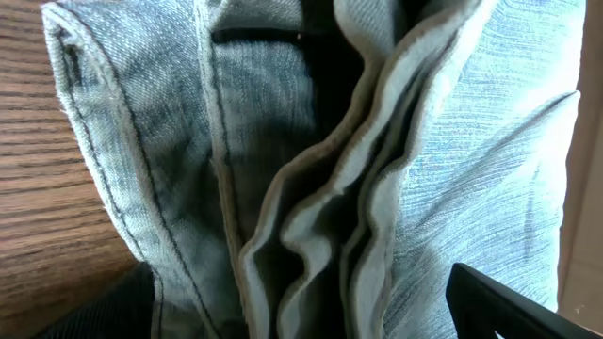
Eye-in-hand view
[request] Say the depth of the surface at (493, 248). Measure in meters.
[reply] 0.163 m
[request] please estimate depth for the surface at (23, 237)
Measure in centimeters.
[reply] 7.9 cm
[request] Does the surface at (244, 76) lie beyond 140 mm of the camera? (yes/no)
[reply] No
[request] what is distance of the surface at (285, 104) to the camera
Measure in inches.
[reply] 3.9 in
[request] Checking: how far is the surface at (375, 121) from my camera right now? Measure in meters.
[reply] 0.085 m
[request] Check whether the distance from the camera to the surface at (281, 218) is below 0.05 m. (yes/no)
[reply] No
